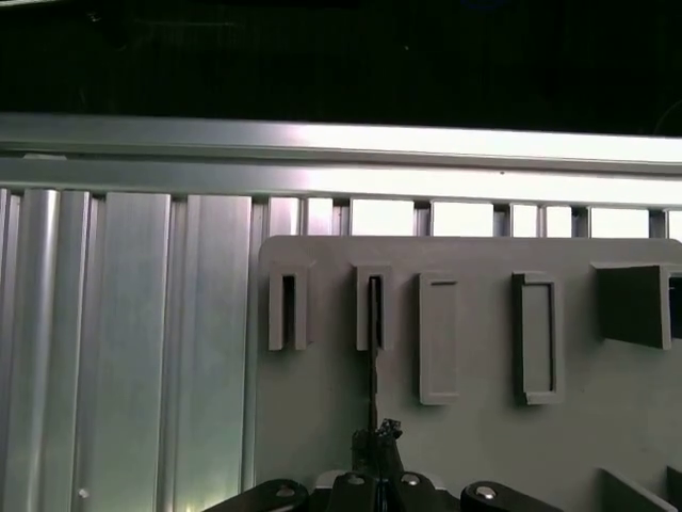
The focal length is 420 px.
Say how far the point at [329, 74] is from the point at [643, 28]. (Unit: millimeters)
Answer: 783 mm
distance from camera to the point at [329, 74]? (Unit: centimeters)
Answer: 99.1 cm
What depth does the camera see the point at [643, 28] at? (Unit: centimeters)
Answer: 103.0 cm
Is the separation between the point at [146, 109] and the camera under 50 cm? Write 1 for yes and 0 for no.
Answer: 0
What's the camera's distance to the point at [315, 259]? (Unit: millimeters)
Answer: 198 mm
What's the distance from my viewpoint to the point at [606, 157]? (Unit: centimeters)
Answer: 21.0 cm
